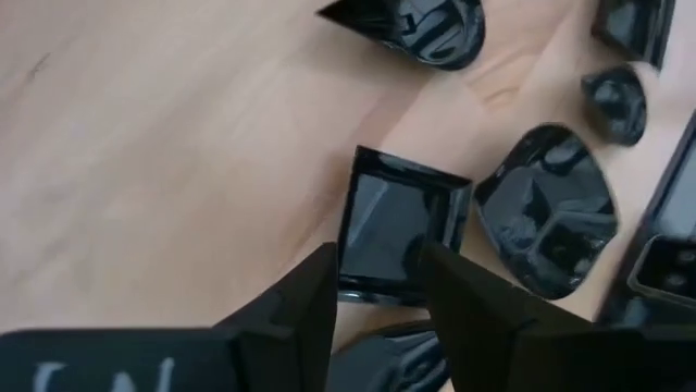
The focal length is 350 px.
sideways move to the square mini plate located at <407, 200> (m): right: 0.015
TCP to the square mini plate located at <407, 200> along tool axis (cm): 5.3
